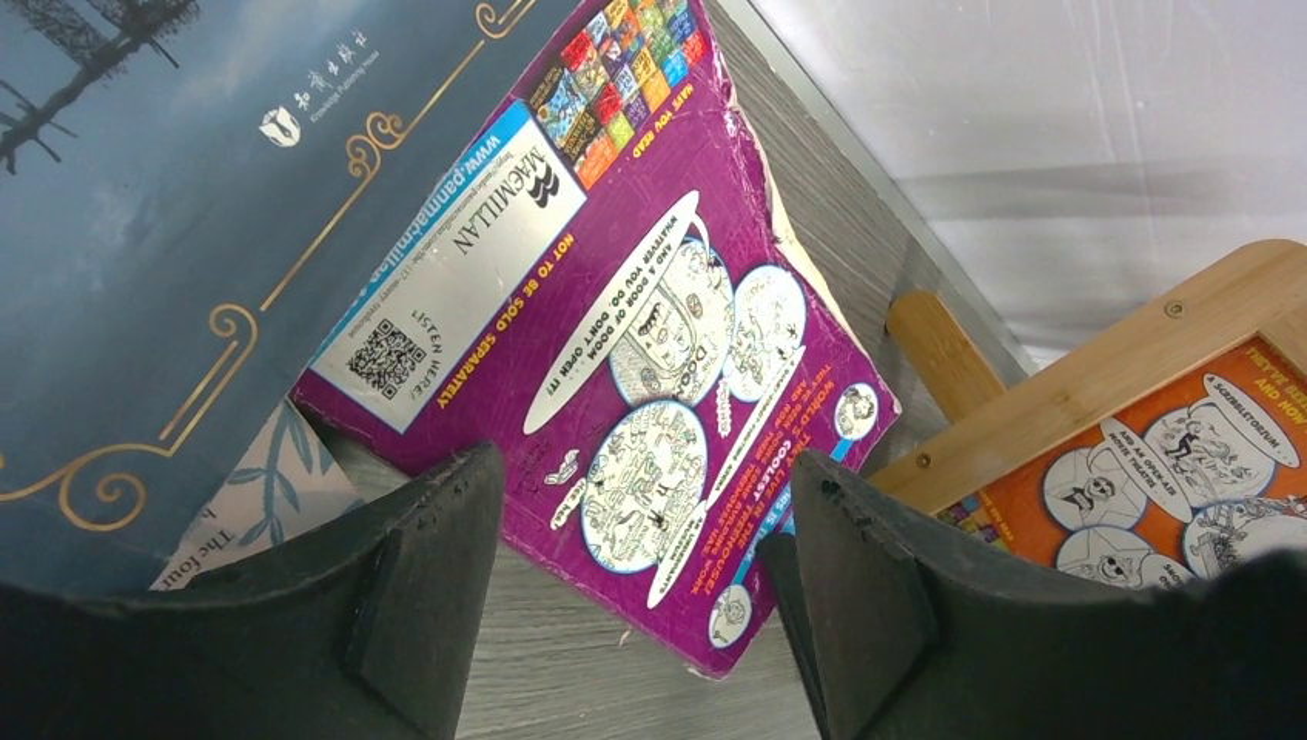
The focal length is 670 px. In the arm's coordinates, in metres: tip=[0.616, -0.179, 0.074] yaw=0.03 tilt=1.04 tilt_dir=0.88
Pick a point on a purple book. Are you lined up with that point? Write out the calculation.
Purple book: at (592, 322)
Going straight down, the gripper lands at: (570, 435)
Error right in the picture: about 0.006 m
Error up in the picture: about 0.028 m
Picture right, in the arm's axes = (cos(yaw), sin(yaw)) = (cos(0.03), sin(0.03)) = (1.000, 0.030)
Picture up, in the arm's axes = (-sin(yaw), cos(yaw)) = (-0.030, 1.000)
Move = error right * picture right + error up * picture up = 0.006 * (1.000, 0.030) + 0.028 * (-0.030, 1.000) = (0.005, 0.028) m
New position = tip + move = (0.616, -0.179) + (0.005, 0.028) = (0.621, -0.151) m
Distance to move = sqrt(0.005^2 + 0.028^2) = 0.028 m
Lined up (within 0.02 m)? 0.028 >= 0.02, so no
